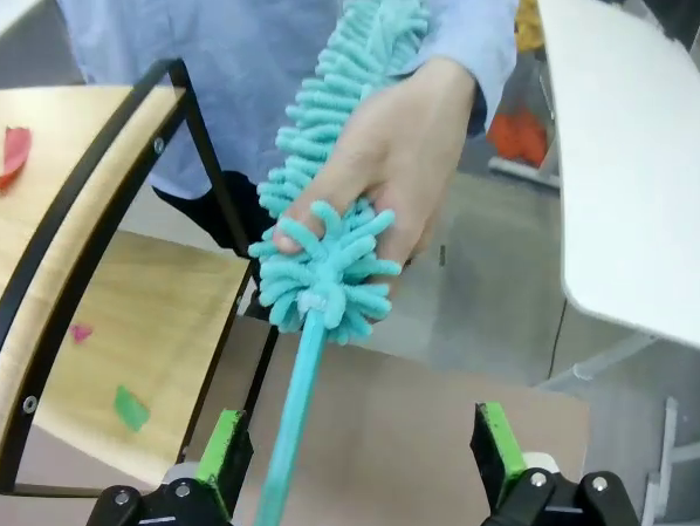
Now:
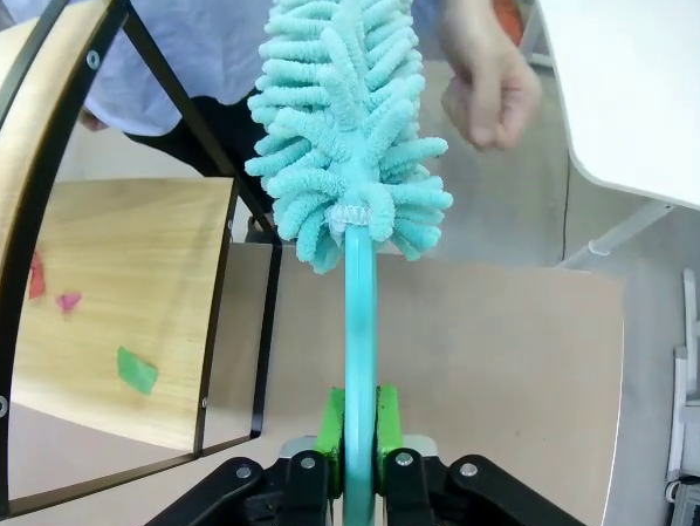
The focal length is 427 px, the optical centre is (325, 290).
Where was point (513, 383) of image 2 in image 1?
[469, 486]
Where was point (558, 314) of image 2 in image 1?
[522, 429]
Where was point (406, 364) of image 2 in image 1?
[373, 454]
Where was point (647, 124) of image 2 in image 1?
[638, 259]
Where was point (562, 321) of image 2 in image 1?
[525, 435]
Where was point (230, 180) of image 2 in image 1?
[246, 262]
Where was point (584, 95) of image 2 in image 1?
[582, 227]
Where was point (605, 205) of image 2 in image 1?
[597, 331]
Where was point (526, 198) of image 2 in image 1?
[521, 316]
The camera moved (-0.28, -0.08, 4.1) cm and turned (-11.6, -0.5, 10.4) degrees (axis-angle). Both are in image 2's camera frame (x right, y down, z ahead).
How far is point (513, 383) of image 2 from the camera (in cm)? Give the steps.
In image 1: (469, 486)
Lens distortion: too large to triangulate
Depth by eye: about 38.1 cm
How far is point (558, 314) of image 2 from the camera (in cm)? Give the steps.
In image 1: (522, 429)
Lens distortion: too large to triangulate
Depth by eye: about 38.7 cm
